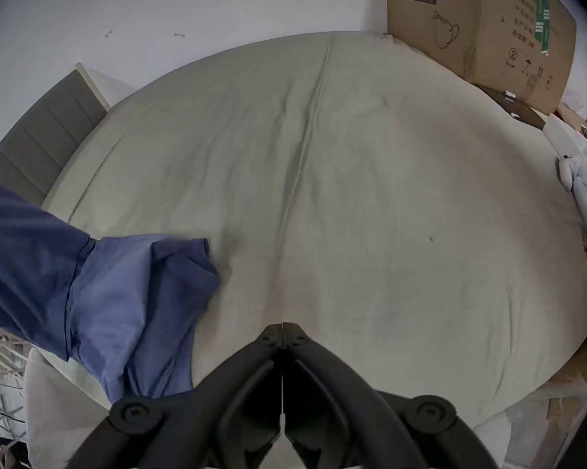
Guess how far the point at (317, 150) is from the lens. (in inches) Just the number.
9.3

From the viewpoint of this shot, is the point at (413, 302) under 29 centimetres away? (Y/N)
Y

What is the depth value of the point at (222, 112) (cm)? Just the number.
32.5

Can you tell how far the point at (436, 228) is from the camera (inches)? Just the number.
6.8

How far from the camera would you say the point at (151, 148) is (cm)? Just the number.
31.8

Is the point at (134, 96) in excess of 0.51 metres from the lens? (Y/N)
Y

